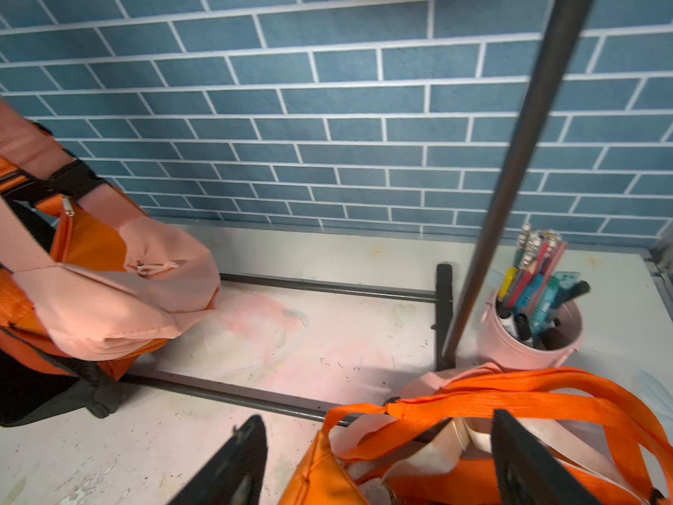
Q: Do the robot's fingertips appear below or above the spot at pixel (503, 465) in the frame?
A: Above.
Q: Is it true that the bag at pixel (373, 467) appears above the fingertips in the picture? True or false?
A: False.
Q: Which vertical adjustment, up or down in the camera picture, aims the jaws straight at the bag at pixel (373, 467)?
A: Down.
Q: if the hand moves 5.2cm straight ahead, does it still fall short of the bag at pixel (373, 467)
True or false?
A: True.
